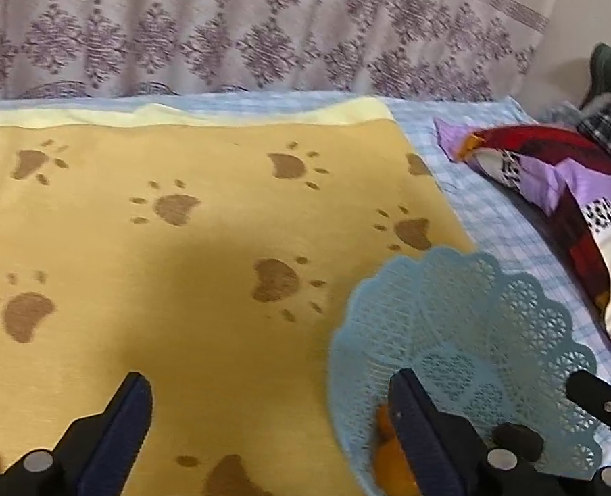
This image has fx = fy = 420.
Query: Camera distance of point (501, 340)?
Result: Approximately 305 millimetres.
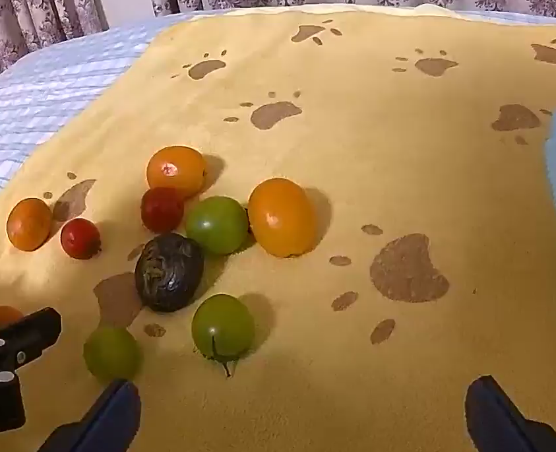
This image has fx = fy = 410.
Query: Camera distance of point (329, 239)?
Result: Approximately 215 millimetres.
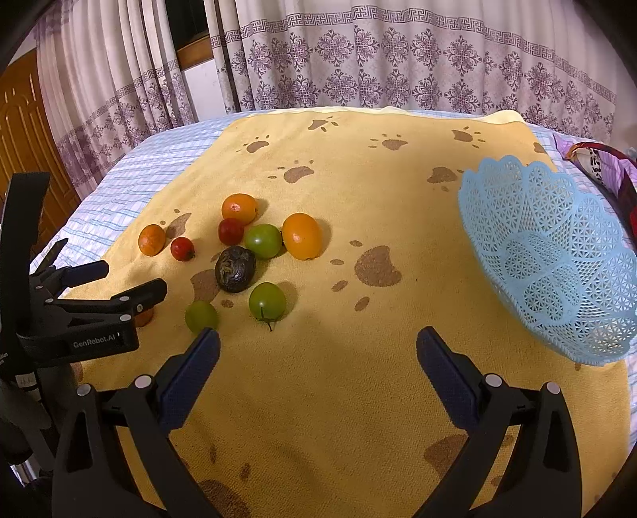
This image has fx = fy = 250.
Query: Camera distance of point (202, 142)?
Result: Approximately 487 millimetres.
